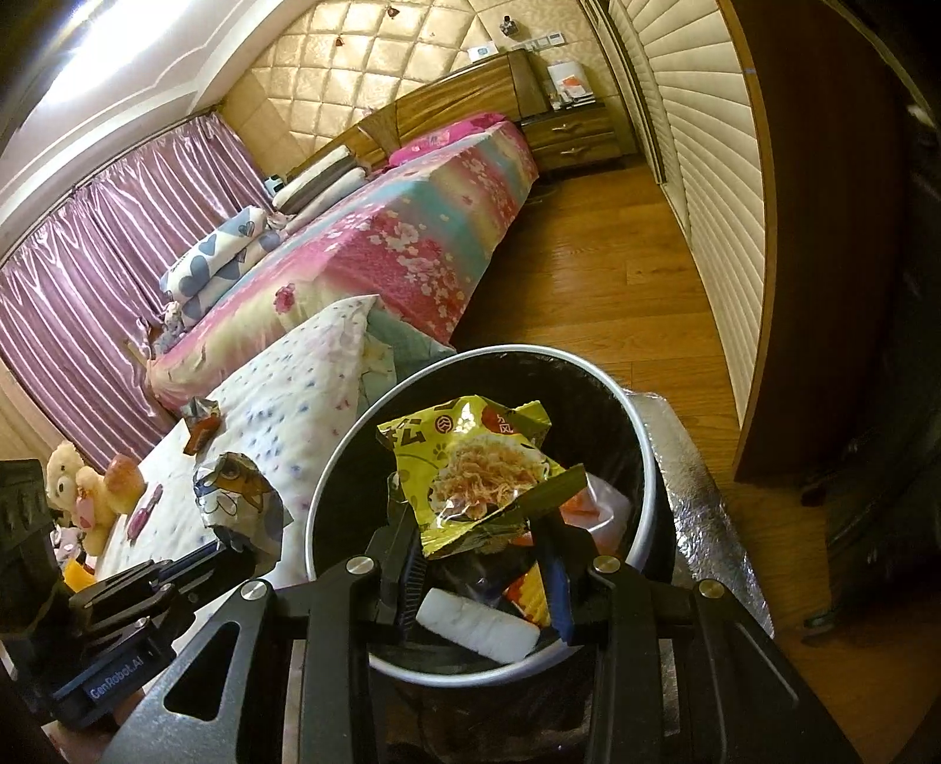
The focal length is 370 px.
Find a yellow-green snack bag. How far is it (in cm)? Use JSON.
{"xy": [475, 476], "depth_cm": 10.1}
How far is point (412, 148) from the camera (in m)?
1.72
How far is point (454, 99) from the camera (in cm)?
171.7
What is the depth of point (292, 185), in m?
1.57
